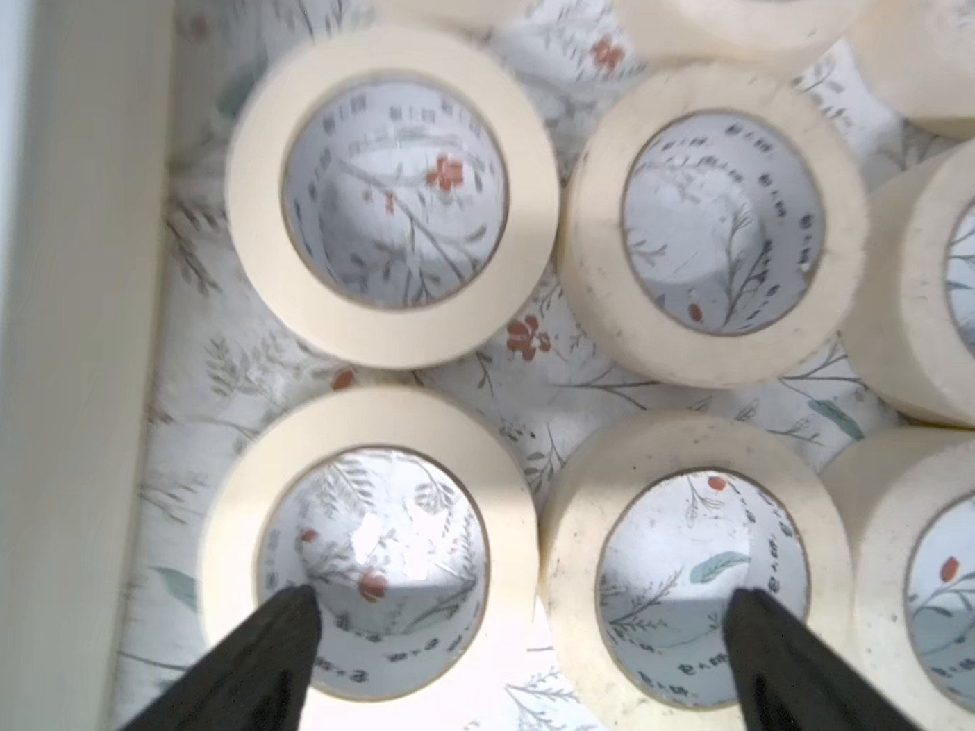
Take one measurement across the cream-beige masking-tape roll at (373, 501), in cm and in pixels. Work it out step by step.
Actual span ≈ 12.3 cm
Edge pixels: (263, 434), (493, 703)
Span in pixels = sqrt((493 - 263)^2 + (703 - 434)^2) = 354 px
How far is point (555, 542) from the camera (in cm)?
16.8
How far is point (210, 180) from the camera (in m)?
0.198
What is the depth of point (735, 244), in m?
0.216
